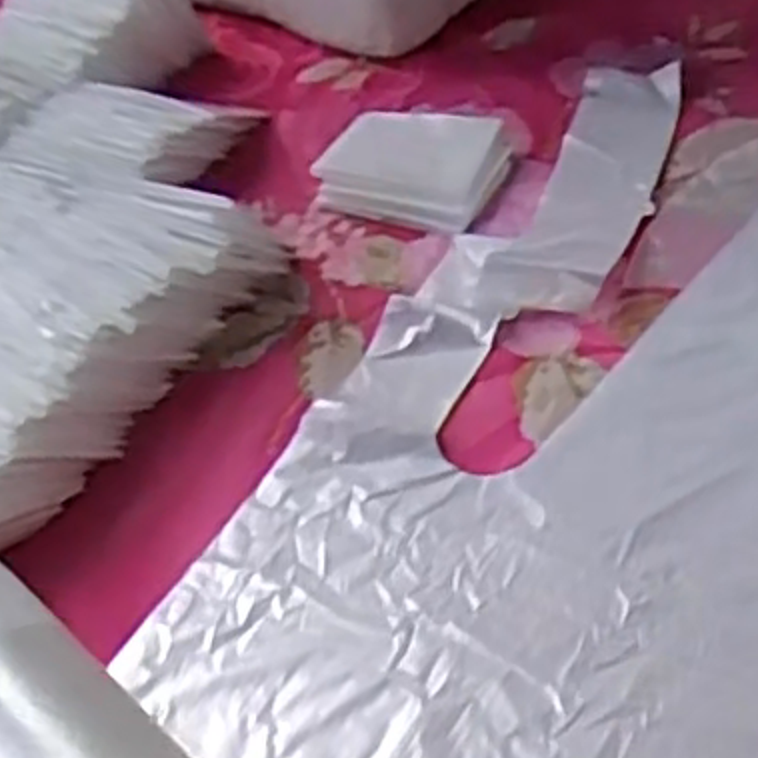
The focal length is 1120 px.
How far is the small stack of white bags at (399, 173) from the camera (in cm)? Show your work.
Edge pixels: (312, 166), (504, 179)
Real size ≈ 10.0 cm
Size in the image = sqrt((504 - 312)^2 + (179 - 166)^2) = 192 px
Depth = focal length * real size / size in the image = 1120 * 10.0 / 192 = 58.3 cm
